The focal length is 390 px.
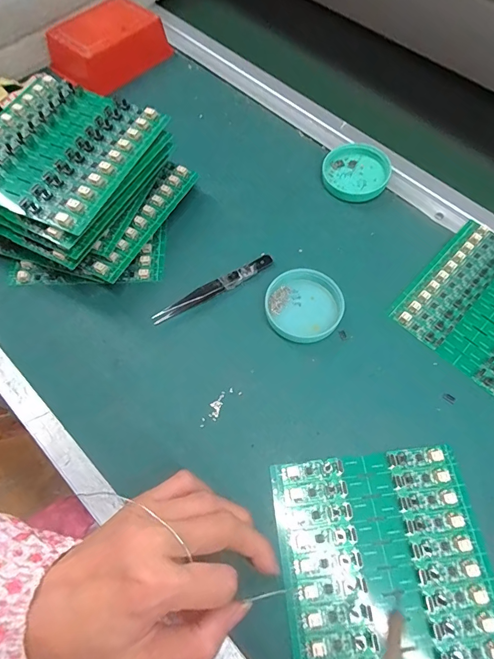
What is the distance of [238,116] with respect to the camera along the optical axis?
0.45m

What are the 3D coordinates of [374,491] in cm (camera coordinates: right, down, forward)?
(8.9, 11.4, 27.4)

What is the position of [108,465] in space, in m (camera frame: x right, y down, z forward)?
(-0.098, 0.097, 0.282)

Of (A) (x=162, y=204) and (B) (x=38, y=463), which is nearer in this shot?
(A) (x=162, y=204)

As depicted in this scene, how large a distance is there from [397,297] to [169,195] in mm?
228

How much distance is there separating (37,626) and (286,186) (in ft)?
1.29

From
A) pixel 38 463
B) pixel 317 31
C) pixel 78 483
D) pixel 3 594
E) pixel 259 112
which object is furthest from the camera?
pixel 38 463

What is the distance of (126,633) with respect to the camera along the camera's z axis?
19.2 cm

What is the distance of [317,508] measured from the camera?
270mm

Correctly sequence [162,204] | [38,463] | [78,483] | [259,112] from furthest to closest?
[38,463] > [259,112] > [162,204] > [78,483]

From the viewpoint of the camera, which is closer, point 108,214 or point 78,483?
point 78,483

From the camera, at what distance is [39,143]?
0.32m

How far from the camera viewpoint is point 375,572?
0.25 meters

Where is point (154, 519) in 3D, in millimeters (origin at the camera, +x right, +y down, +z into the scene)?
(-52, 107, 224)

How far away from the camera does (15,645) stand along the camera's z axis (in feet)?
0.67

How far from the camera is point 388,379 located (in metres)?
0.31

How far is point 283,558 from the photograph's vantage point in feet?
0.84

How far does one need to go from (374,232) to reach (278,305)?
0.420ft

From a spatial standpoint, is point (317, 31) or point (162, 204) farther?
point (317, 31)

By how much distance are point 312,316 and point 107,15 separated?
444mm

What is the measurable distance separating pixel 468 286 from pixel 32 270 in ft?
1.27

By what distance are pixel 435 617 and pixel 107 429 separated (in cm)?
24.8

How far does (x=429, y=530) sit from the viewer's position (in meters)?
0.26
